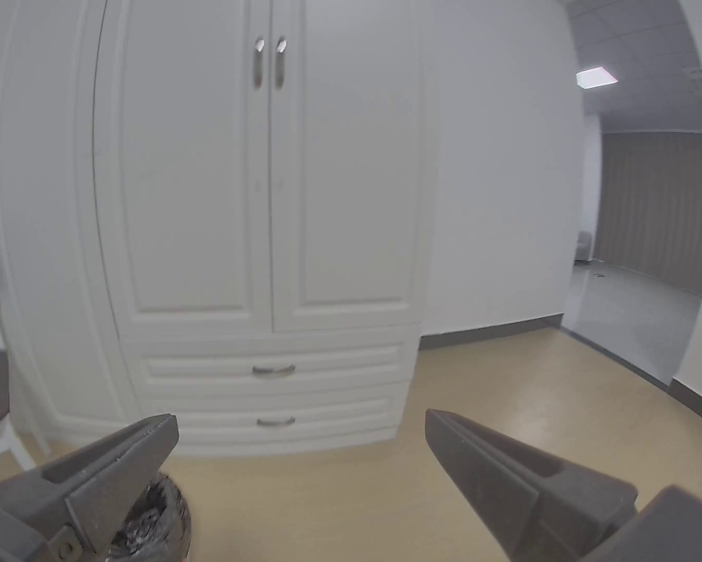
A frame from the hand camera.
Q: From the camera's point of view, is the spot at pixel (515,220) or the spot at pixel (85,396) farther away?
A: spot at pixel (515,220)
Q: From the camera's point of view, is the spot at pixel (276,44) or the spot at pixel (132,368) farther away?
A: spot at pixel (132,368)
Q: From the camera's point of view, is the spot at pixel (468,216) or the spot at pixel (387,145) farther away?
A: spot at pixel (468,216)
